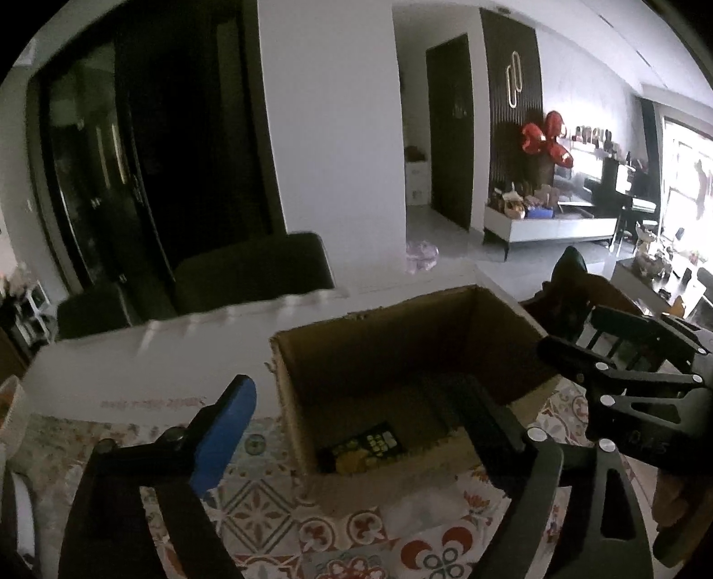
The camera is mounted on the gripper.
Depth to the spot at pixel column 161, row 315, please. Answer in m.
Roughly 1.433 meters from the viewpoint.
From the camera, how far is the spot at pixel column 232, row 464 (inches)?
10.7 inches, roughly.
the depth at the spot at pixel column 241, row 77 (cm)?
Somewhere near 90.8 centimeters.
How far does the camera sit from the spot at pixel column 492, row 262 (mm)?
I'd estimate 2083 millimeters.
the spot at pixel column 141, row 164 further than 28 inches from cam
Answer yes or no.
Yes
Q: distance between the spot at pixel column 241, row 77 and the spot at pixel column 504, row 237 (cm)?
214.4 centimeters
